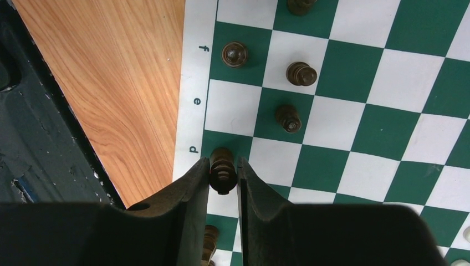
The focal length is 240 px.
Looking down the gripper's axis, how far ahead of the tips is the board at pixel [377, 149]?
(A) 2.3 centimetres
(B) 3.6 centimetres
(A)
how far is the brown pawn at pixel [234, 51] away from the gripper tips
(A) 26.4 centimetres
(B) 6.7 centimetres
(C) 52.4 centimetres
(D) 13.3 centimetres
(B)
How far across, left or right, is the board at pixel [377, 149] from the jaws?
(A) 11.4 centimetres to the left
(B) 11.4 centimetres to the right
(B)
